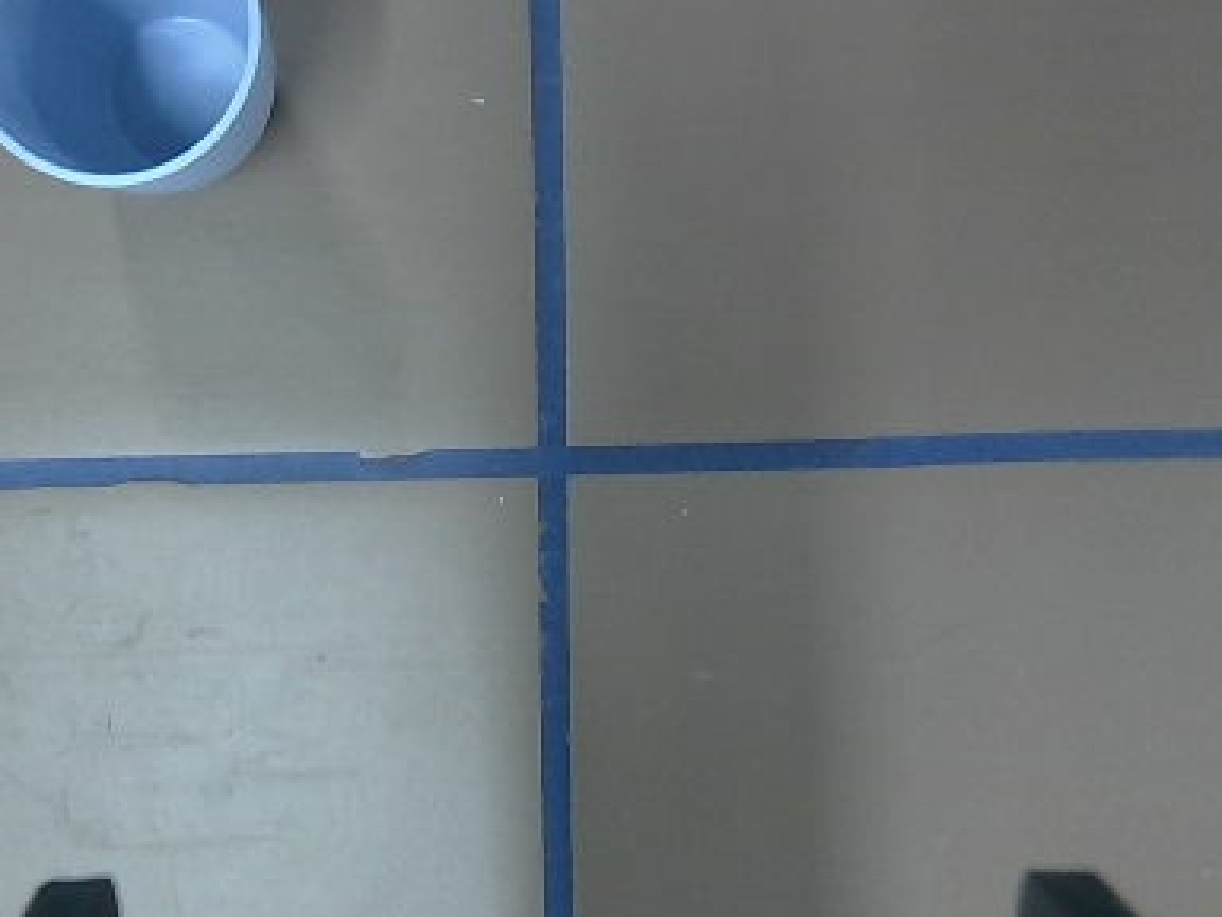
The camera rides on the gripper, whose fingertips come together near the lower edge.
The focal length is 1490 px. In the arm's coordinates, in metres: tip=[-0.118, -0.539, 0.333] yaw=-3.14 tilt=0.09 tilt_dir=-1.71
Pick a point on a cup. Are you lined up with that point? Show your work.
Cup: pixel (103, 7)
Spot straight below the gripper: (505, 536)
Offset right in the image ≈ -0.120 m
Offset up in the image ≈ 0.166 m
Image right, in the arm's axes = (cos(yaw), sin(yaw)) = (cos(-3.14), sin(-3.14)) = (-1.000, -0.002)
Image up, in the arm's axes = (-sin(yaw), cos(yaw)) = (0.002, -1.000)
Move = offset right · image right + offset up · image up = -0.120 · (-1.000, -0.002) + 0.166 · (0.002, -1.000) = (0.120, -0.166) m
Goal = tip + move = (-0.118, -0.539) + (0.120, -0.166) = (0.002, -0.705) m
Length of the move = √(0.120² + (-0.166)²) = 0.205 m
Lined up (within 0.02 m)? 0.205 ≥ 0.02, so no
